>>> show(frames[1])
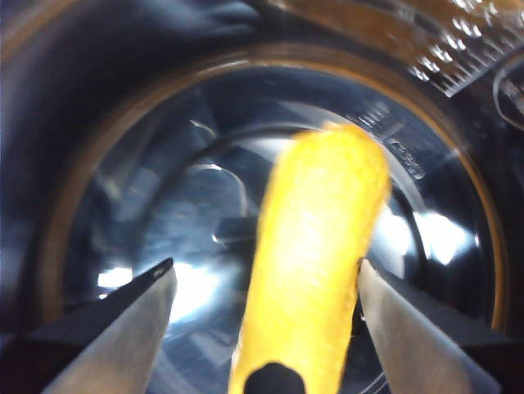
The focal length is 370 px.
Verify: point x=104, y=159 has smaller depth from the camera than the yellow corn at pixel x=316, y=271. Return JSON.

{"estimate": false}

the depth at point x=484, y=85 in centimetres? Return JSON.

{"estimate_cm": 12.6}

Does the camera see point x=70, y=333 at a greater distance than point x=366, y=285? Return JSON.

{"estimate": false}

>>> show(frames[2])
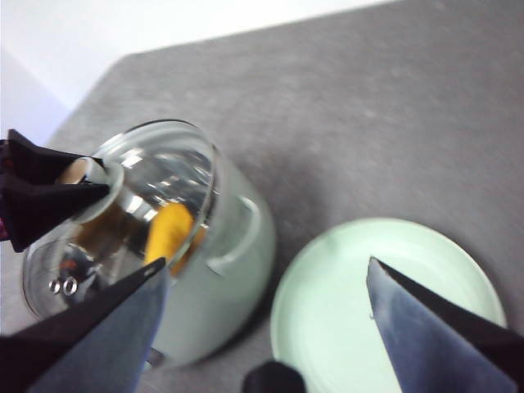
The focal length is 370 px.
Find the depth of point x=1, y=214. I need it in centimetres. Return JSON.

{"estimate_cm": 29.2}

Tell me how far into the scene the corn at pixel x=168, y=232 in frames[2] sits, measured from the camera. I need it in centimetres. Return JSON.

{"estimate_cm": 43.4}

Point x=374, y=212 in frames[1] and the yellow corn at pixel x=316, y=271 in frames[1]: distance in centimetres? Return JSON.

{"estimate_cm": 2.9}

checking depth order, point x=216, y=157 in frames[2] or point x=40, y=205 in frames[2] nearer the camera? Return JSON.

{"estimate": "point x=40, y=205 in frames[2]"}

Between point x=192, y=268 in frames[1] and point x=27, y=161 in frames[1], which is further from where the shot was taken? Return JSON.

{"estimate": "point x=192, y=268 in frames[1]"}

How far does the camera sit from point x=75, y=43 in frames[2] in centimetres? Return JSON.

{"estimate_cm": 113.0}

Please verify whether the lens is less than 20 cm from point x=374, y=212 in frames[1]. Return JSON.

{"estimate": true}

